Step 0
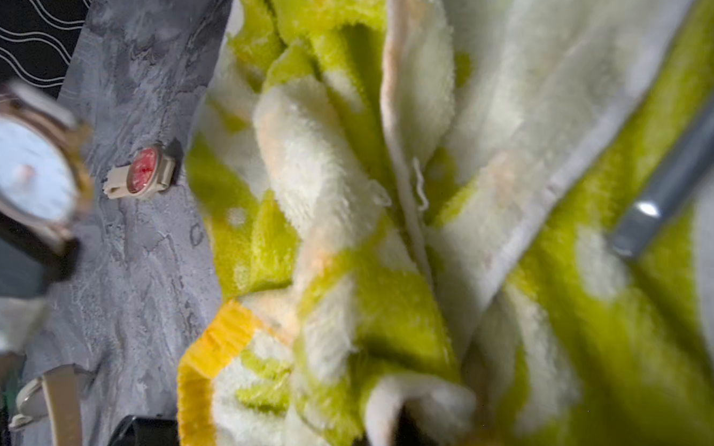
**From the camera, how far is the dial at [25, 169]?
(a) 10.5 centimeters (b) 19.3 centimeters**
a

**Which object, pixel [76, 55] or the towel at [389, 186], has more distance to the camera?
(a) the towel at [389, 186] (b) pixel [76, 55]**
b

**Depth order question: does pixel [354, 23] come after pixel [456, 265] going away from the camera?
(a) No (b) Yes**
b

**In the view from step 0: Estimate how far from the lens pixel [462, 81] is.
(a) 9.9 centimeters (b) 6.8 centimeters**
a

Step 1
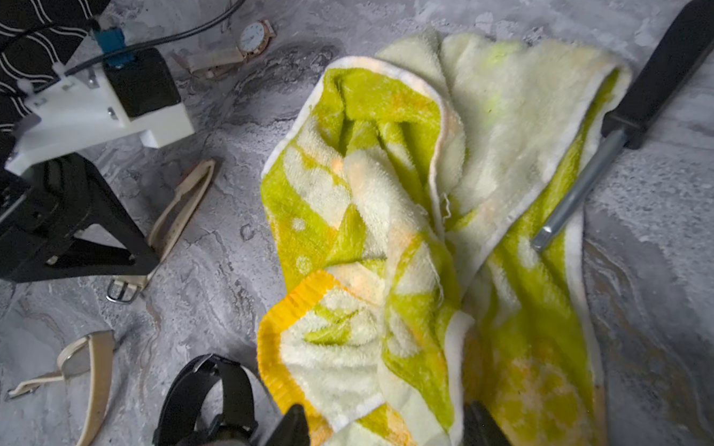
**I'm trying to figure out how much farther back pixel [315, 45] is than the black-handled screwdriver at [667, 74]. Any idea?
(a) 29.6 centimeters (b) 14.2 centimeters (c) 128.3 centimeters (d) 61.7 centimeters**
b

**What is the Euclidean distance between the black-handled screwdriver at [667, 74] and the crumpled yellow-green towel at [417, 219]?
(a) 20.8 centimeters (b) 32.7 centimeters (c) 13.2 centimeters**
c

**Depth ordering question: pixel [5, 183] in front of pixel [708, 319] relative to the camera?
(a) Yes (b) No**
b

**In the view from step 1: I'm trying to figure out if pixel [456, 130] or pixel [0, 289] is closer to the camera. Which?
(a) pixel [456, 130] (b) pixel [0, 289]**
a

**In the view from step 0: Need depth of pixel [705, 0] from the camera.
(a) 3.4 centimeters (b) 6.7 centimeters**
b

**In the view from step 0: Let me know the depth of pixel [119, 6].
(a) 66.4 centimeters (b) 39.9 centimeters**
b

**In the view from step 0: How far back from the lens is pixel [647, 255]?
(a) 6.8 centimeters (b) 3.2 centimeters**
a

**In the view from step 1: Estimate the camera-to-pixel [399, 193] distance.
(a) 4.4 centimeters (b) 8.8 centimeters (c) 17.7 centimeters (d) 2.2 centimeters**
c

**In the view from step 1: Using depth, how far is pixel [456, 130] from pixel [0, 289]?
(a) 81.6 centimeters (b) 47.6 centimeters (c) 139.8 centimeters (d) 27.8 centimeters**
b

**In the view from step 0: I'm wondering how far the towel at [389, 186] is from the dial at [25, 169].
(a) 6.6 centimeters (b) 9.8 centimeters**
b

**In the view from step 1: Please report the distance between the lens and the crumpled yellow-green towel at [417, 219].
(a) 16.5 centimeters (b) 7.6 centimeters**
a

